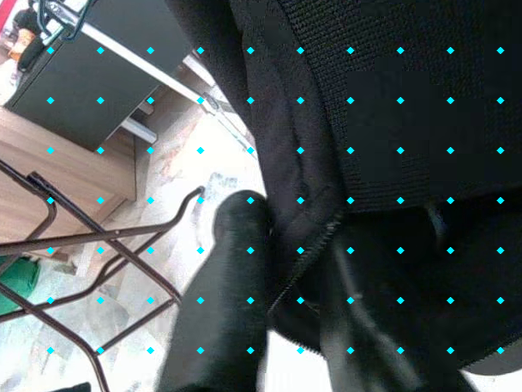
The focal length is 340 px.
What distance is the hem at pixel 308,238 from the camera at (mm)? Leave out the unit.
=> 74
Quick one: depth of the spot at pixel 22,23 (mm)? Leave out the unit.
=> 1054
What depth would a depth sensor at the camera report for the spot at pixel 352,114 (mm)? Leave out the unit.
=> 74
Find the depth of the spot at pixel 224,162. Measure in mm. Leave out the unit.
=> 1043
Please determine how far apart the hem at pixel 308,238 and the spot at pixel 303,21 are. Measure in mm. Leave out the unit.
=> 47
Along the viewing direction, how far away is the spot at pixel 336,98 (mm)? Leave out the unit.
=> 74
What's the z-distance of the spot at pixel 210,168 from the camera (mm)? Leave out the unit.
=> 1051
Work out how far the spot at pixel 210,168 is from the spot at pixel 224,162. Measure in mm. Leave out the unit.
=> 48
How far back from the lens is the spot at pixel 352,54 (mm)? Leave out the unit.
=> 71
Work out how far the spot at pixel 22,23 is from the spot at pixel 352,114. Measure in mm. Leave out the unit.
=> 1333
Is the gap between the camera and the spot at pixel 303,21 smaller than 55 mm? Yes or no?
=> No
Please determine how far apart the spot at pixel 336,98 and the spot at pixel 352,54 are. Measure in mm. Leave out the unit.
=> 10
